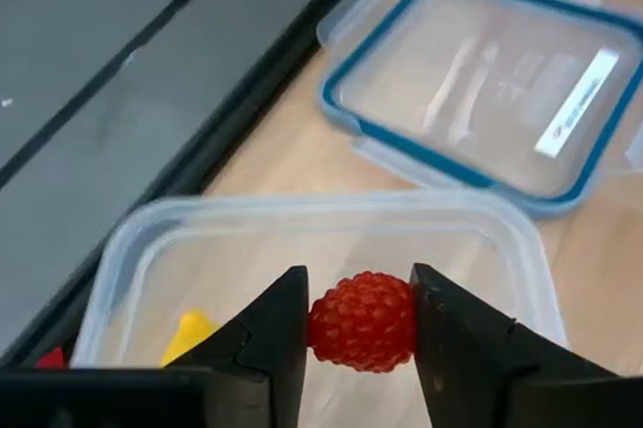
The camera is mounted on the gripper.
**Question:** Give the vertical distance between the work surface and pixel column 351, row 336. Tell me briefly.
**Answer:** Measured up from the work surface, pixel column 351, row 336 is at 4.9 inches.

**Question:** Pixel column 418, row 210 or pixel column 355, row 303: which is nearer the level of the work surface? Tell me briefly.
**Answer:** Of pixel column 418, row 210 and pixel column 355, row 303, pixel column 418, row 210 is lower.

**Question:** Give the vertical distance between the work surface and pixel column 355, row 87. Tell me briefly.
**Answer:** Relative to the work surface, the height of pixel column 355, row 87 is 0.0 inches.

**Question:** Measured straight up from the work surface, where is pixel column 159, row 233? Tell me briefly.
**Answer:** Relative to the work surface, the height of pixel column 159, row 233 is 2.3 inches.

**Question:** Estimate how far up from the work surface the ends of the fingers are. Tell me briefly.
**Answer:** To bring its tips level with the work surface, the hand must descend 4.3 inches.

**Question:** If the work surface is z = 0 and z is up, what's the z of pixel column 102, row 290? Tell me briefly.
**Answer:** Relative to the work surface, the height of pixel column 102, row 290 is 2.6 inches.

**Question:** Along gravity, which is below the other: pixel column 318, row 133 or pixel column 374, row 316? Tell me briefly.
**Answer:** Of pixel column 318, row 133 and pixel column 374, row 316, pixel column 318, row 133 is lower.

